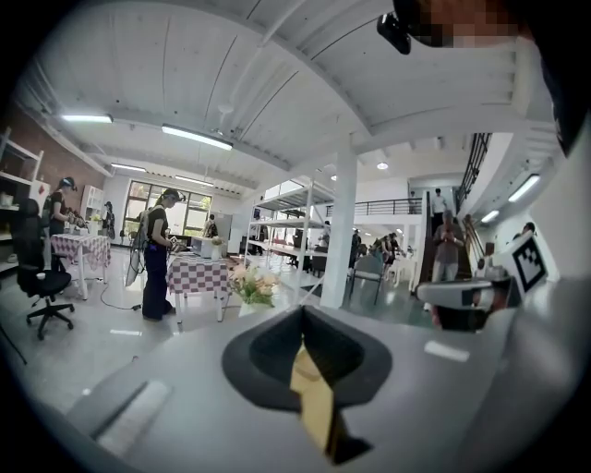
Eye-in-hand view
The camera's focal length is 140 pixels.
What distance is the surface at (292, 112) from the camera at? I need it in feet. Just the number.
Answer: 5.1
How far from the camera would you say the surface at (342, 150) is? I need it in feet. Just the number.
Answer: 6.2
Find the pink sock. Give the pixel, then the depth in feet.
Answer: No pink sock in view.
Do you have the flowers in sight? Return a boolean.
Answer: True
